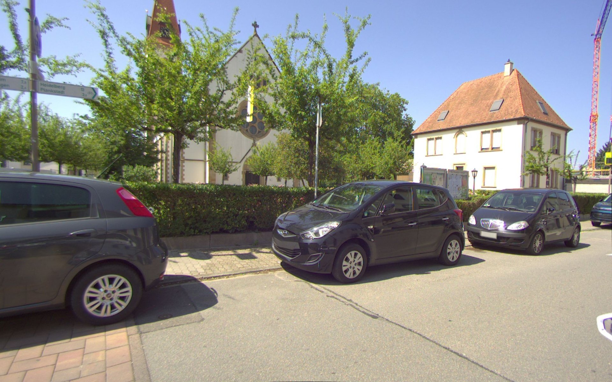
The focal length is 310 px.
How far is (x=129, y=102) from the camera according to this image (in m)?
7.05

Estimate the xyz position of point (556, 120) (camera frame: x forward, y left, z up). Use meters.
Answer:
(32.77, -25.92, 7.36)

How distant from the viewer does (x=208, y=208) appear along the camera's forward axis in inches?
261

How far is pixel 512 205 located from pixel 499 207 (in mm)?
302

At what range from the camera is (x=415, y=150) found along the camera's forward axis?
125 ft

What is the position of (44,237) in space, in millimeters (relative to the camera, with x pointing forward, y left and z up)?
(2891, 2427, -395)

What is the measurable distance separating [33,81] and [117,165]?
34.9m

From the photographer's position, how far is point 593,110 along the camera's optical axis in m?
61.4

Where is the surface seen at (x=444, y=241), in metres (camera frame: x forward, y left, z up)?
(6.18, -2.69, -0.92)

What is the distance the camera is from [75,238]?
2.99 metres

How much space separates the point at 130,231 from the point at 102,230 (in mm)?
263

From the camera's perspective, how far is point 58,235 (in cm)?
293

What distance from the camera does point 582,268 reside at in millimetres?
6168

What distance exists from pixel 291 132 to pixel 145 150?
3595 centimetres

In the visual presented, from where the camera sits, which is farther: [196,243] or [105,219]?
[196,243]

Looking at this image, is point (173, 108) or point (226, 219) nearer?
point (173, 108)

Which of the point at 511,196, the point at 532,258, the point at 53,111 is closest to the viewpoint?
the point at 532,258

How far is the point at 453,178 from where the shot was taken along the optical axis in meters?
11.8

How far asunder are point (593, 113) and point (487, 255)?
252 ft

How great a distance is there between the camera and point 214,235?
6705mm

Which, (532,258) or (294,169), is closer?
(532,258)

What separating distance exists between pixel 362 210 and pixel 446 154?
33.0 meters

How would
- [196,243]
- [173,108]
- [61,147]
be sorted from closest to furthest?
[173,108] < [196,243] < [61,147]
